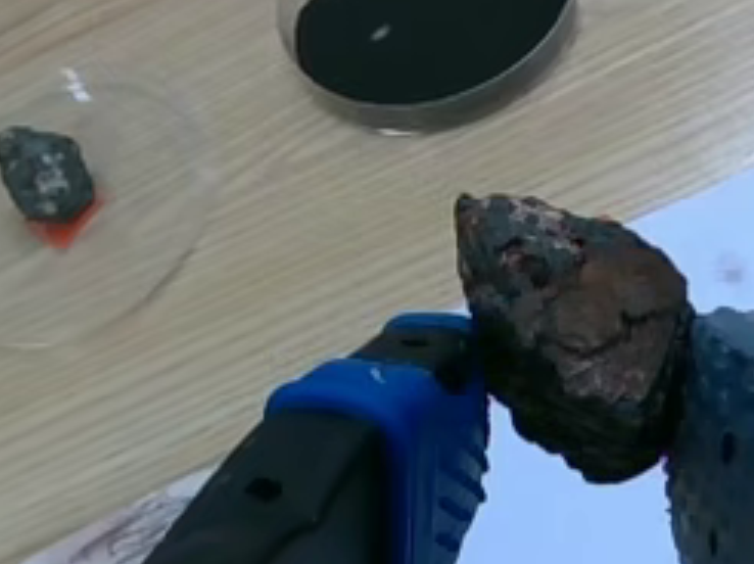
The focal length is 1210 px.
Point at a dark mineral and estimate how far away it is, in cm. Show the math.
Location: (574, 317)
Edges: (479, 338), (688, 338)
Size in pixels = 688 - 479 = 209 px
True size ≈ 2.3 cm
Distance = focal length * true size / size in pixels = 1210 * 2.3 / 209 = 13.3 cm
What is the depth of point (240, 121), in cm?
35.2
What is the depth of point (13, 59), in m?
0.39
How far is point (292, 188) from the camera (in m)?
0.34
